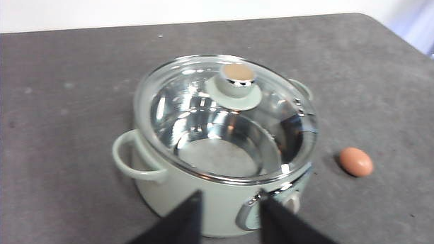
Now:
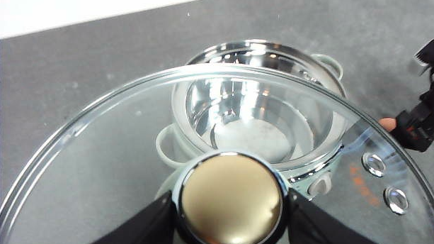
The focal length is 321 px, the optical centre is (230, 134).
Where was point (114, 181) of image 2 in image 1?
[58, 194]
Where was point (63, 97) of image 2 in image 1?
[12, 101]
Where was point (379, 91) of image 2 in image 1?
[342, 124]
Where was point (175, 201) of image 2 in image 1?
moved
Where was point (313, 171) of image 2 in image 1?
[280, 190]
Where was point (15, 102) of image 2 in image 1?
out of view
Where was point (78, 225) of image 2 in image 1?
[9, 240]
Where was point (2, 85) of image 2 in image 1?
out of view
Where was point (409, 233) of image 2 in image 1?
out of view
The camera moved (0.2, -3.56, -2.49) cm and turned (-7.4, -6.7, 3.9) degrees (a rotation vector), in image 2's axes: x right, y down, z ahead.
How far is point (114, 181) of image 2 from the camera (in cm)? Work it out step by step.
Same point in image 1: (58, 194)
Lens distortion: small
Without the rotation = (58, 194) rotated by (7.4, 6.7, -3.9) degrees = (109, 159)
Parallax in y = 159 - 181 = -22 px
Pixels from centre = 159 - 134 = 25 px
Depth = (focal length × move down - pixels from centre × move ahead) / parallax = (321 × (-3.56) - 25 × (-2.49)) / (-22) = (-1142.76 - (-62.25)) / (-22) = -1080.51 / (-22) = 49.1 cm
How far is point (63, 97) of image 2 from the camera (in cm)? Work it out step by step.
Same point in image 1: (12, 101)
Lens distortion: small
Without the rotation = (12, 101) rotated by (7.4, 6.7, -3.9) degrees = (57, 75)
Parallax in y = 75 - 97 = -22 px
Pixels from centre = 75 - 134 = -59 px
Depth = (focal length × move down - pixels from centre × move ahead) / parallax = (321 × (-3.56) - (-59) × (-2.49)) / (-22) = (-1142.76 - 146.91) / (-22) = -1289.67 / (-22) = 58.6 cm
